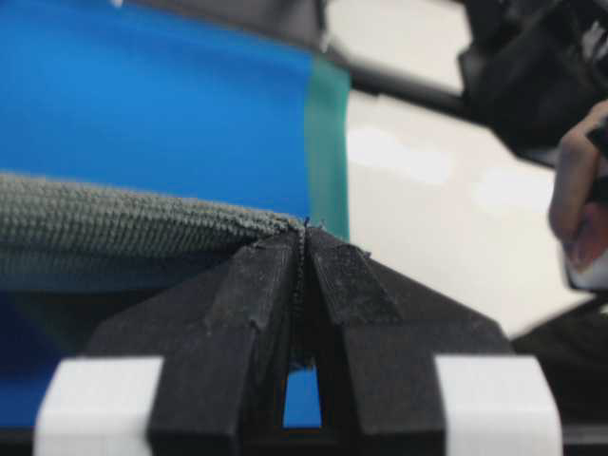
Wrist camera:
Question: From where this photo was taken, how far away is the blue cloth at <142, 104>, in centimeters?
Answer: roughly 37.9 cm

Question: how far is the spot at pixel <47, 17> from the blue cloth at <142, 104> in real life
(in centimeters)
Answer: roughly 7.8 cm

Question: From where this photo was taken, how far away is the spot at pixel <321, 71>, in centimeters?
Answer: roughly 45.4 cm

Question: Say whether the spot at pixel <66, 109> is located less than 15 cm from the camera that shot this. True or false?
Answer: false

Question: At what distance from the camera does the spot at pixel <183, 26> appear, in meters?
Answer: roughly 0.415 m

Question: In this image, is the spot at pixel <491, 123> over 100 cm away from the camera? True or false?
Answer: false

